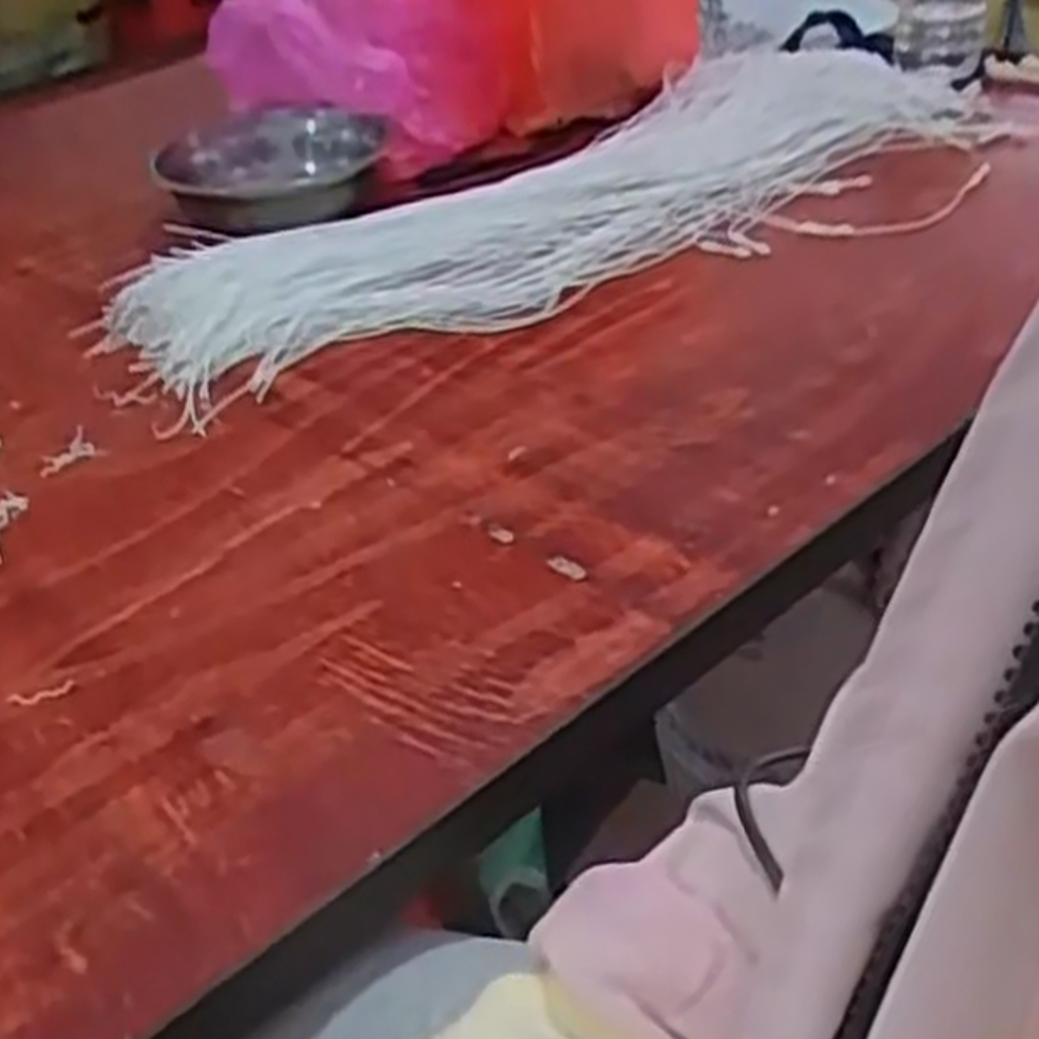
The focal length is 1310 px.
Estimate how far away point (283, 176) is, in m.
0.852
